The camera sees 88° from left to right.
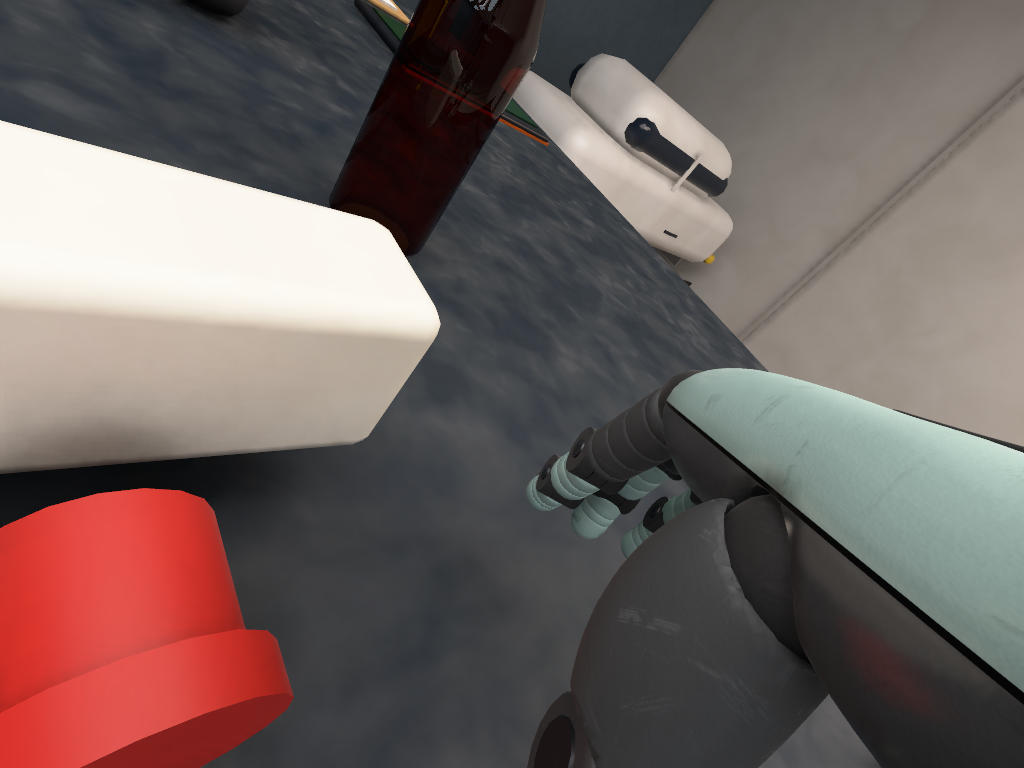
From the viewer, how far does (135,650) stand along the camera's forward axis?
8.8 centimetres

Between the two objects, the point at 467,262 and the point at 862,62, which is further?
the point at 862,62

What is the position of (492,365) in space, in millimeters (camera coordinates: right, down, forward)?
(-12, -11, 332)

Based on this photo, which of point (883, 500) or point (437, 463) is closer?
point (883, 500)

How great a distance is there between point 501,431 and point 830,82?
4.691m

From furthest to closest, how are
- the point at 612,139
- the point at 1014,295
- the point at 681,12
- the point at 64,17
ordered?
the point at 681,12, the point at 1014,295, the point at 612,139, the point at 64,17

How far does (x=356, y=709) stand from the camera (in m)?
0.157

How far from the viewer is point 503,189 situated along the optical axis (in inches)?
23.77

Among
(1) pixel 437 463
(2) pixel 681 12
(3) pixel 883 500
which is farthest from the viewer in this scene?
(2) pixel 681 12

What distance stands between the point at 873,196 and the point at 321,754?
447.9cm

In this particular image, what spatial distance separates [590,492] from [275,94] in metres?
0.421

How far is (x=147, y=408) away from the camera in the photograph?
0.117 m

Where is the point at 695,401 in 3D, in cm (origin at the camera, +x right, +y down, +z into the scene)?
(3.5, 0.3, 10.3)

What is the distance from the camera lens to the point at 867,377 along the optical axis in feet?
11.892

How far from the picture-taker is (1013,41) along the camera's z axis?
314.4 cm

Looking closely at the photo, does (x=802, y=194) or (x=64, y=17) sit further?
(x=802, y=194)

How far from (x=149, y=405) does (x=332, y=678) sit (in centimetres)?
9.7

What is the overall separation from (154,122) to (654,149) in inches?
117.17

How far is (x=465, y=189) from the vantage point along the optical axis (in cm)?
52.9

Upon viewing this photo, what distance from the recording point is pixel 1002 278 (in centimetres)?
316.9

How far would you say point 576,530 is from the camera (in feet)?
0.661

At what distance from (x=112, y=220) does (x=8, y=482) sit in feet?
0.314

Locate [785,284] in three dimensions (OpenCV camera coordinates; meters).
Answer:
(2.034, -0.740, 3.979)
